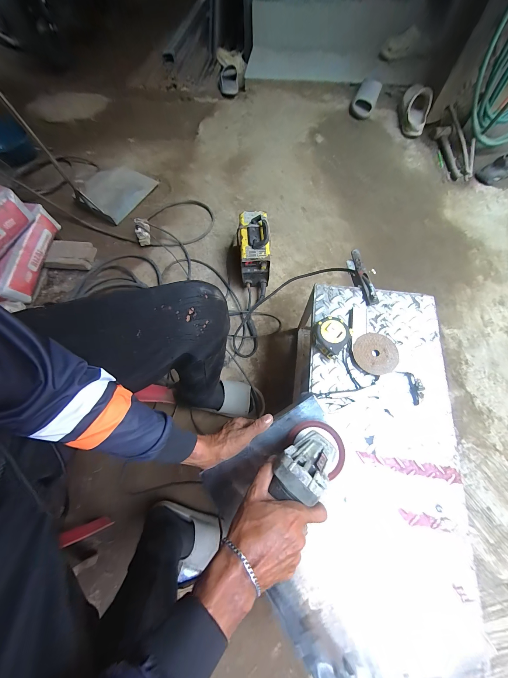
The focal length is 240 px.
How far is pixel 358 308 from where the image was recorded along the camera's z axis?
1.924 feet

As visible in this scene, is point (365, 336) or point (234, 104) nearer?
point (365, 336)

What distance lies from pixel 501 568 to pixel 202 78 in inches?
108.27

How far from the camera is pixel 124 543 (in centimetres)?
68.5

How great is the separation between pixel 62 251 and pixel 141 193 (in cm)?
41.9

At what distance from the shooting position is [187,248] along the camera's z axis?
1.002 m

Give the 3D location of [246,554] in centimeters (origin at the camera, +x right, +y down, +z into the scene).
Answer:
(-0.8, 24.1, 26.5)

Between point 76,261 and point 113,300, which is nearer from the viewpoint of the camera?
point 113,300

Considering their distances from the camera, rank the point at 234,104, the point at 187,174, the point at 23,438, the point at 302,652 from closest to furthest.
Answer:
1. the point at 23,438
2. the point at 302,652
3. the point at 187,174
4. the point at 234,104

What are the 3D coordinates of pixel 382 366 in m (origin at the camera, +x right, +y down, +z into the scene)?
(0.282, 0.060, 0.523)

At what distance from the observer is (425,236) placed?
105.2 cm

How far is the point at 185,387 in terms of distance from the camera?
0.572 m

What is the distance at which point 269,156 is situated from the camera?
1.192 meters

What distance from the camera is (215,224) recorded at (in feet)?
3.564

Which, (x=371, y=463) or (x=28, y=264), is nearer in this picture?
(x=371, y=463)

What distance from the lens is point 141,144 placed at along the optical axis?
47.08 inches

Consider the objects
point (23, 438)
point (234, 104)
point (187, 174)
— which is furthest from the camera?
point (234, 104)

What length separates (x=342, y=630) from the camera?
37.5 cm

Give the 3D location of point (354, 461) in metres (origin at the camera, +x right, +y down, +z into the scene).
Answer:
(0.199, 0.242, 0.470)

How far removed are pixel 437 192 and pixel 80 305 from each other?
1.556m

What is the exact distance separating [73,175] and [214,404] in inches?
50.71

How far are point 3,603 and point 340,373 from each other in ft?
1.908

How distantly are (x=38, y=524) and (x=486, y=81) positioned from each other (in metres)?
2.073
